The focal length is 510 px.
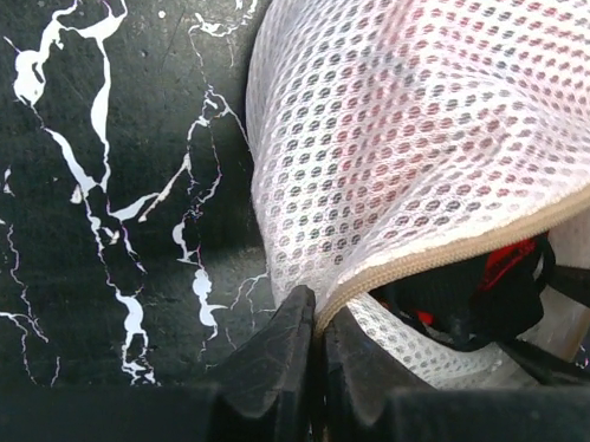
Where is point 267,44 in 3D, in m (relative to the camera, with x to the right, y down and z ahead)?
(-0.010, -0.066, 0.195)

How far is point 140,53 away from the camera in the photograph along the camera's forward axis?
0.705 feet

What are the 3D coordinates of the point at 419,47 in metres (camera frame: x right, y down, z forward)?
(0.035, -0.048, 0.141)

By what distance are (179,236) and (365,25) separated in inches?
5.05

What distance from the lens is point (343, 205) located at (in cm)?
14.3

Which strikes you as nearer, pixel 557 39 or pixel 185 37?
pixel 557 39

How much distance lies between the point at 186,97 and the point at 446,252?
0.143 metres

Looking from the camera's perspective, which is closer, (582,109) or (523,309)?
(582,109)

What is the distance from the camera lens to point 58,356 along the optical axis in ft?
0.769

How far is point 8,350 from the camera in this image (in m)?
0.230

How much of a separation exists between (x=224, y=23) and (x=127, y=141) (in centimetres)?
6.4

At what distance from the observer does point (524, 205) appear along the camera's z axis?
0.407 feet

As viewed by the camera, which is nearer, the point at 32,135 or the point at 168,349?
the point at 32,135

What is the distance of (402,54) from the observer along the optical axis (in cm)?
14.2

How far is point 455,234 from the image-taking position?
0.404 ft

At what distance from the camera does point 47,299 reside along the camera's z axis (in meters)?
0.228

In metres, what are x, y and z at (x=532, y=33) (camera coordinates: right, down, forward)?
(0.067, -0.052, 0.140)

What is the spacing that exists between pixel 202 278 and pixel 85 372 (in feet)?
0.228

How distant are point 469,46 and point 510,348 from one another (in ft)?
0.385

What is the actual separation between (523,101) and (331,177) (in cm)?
5.6

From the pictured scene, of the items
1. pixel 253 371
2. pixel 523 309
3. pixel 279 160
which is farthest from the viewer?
pixel 523 309

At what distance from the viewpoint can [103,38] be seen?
0.693ft

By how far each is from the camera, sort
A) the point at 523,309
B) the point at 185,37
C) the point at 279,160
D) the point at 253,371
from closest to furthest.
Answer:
the point at 253,371 → the point at 279,160 → the point at 523,309 → the point at 185,37
